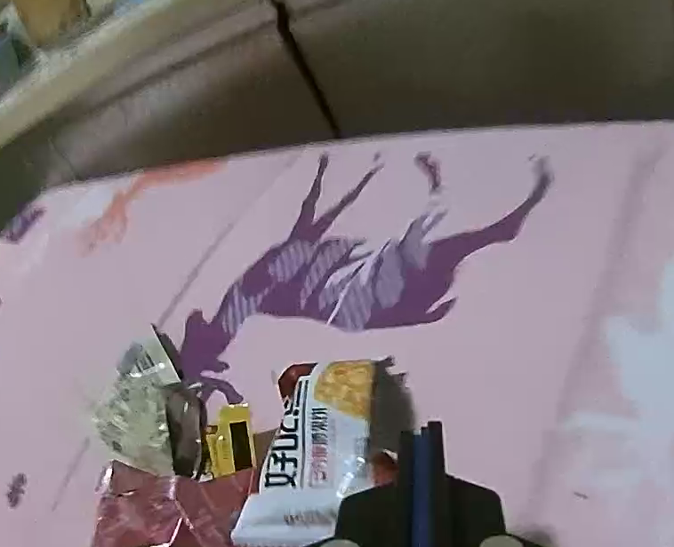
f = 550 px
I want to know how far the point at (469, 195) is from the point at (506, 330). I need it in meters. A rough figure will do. ~0.09 m
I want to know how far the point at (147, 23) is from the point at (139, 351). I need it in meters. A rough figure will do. ~0.39 m
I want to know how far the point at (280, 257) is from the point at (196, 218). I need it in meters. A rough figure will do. ~0.12 m
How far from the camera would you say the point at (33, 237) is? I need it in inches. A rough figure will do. ~23 in
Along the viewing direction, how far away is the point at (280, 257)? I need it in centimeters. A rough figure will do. ~32 cm
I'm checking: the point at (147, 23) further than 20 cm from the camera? Yes
